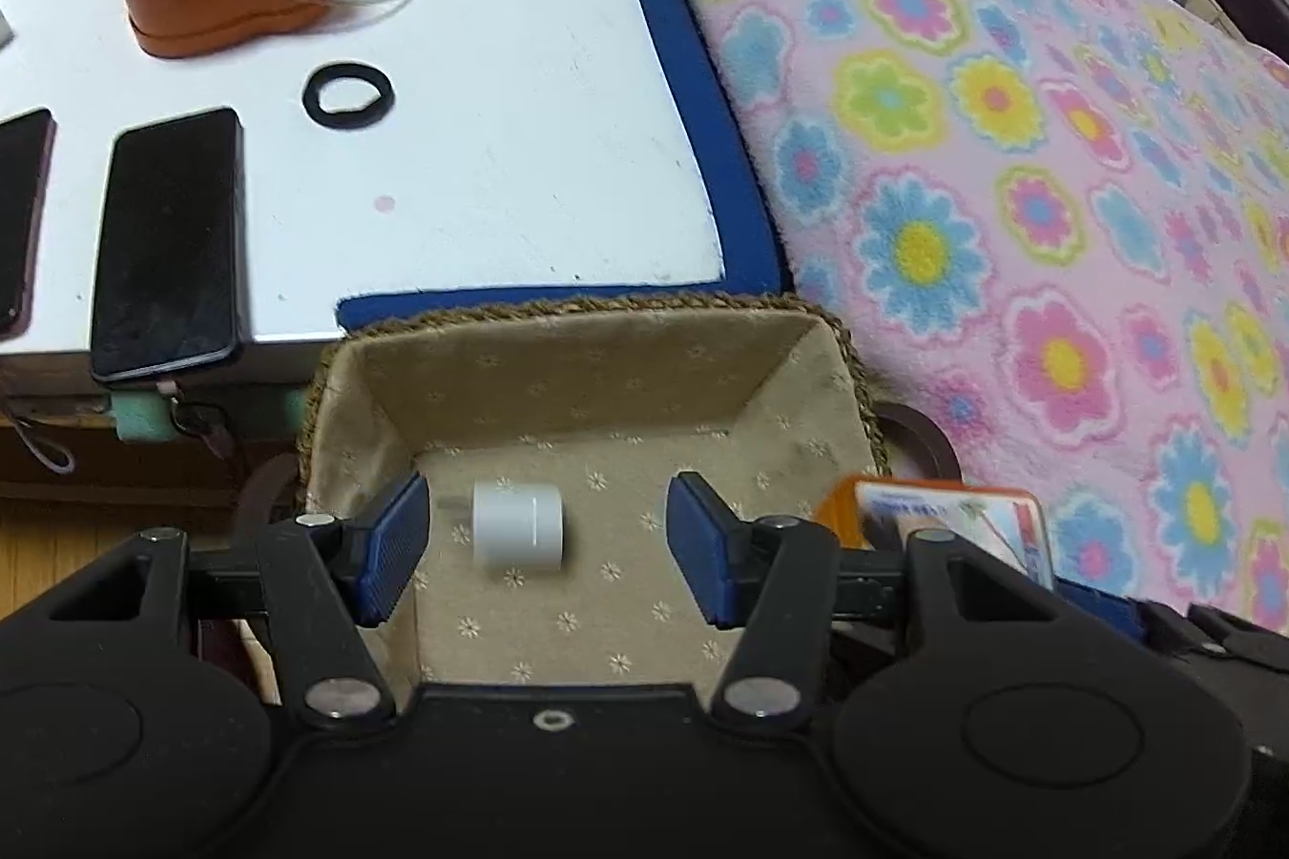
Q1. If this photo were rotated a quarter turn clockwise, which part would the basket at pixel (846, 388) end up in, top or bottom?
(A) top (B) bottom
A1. (B) bottom

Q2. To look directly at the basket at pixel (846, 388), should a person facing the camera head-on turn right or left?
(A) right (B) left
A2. (B) left

